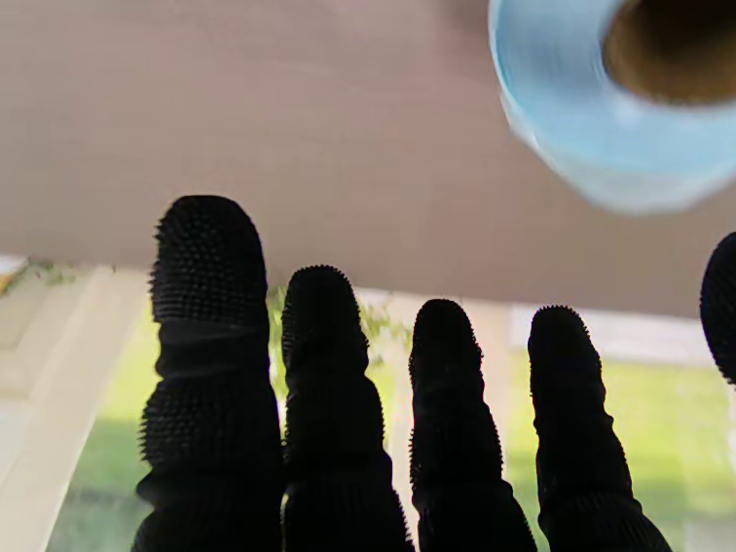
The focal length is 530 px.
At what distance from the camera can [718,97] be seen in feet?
0.327

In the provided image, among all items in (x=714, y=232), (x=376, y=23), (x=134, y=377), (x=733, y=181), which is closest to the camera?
(x=376, y=23)

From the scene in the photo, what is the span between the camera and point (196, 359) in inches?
3.53

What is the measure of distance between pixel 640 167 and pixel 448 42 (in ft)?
0.284

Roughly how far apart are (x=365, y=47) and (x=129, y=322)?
383 mm

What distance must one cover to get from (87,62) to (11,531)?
36.0cm

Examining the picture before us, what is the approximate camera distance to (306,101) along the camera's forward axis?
0.219 metres

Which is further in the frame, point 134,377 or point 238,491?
point 134,377

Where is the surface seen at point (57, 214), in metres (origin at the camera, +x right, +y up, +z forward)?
(-0.196, 0.040, 0.370)

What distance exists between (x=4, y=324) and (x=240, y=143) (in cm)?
37.5

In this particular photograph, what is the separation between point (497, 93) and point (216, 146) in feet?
0.450

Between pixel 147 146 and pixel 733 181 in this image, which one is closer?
pixel 733 181

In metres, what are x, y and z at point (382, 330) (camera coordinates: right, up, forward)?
(0.014, -0.045, 0.444)

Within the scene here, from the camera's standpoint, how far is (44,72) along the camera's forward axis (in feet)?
0.756

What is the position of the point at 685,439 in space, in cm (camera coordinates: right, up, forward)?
(22.6, -11.7, 35.3)

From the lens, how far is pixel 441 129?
222mm

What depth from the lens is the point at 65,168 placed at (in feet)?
1.001

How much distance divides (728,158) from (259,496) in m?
0.119

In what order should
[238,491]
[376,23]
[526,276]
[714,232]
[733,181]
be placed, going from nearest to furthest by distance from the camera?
[238,491], [376,23], [733,181], [714,232], [526,276]

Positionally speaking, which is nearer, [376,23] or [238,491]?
[238,491]

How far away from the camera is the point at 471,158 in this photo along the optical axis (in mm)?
236

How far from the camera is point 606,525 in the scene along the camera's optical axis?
0.095 meters

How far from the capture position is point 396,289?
411 mm
